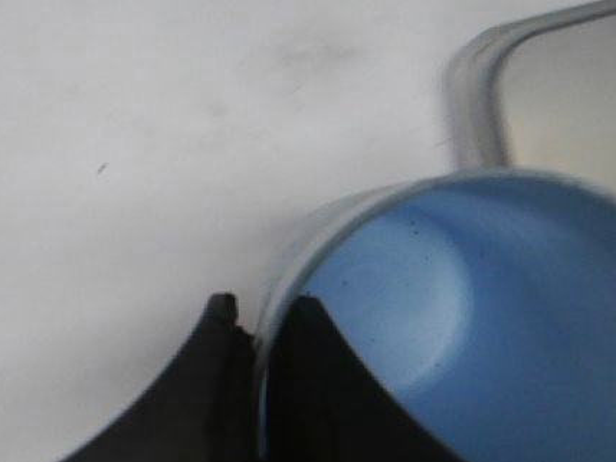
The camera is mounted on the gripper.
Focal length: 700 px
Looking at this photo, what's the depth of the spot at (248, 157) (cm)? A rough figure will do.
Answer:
It's 27 cm away.
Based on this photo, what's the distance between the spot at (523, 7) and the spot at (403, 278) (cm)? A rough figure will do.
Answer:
Estimated: 15 cm.
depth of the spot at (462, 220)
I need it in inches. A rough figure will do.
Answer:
7 in.
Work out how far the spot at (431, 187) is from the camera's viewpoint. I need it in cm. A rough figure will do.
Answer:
Around 18 cm.
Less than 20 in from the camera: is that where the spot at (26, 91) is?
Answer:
yes
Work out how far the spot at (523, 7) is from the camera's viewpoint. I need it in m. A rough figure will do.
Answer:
Roughly 0.28 m.
